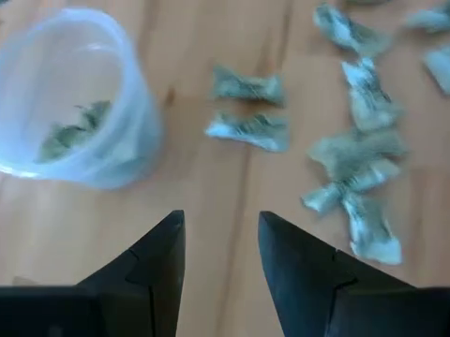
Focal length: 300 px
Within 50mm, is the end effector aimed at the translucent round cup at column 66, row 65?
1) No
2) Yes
1
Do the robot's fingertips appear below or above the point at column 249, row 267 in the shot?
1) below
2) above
2
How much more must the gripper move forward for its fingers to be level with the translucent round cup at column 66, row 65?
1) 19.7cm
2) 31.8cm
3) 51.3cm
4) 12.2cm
4
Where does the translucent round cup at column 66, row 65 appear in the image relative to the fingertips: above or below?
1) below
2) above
2
